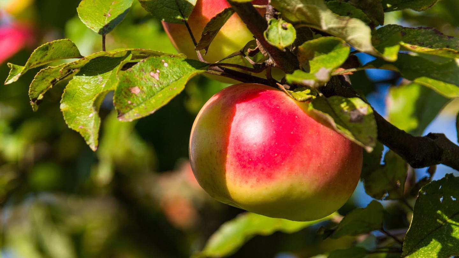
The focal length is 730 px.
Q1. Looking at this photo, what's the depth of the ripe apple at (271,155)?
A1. 317 mm

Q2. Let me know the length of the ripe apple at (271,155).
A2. 77 mm

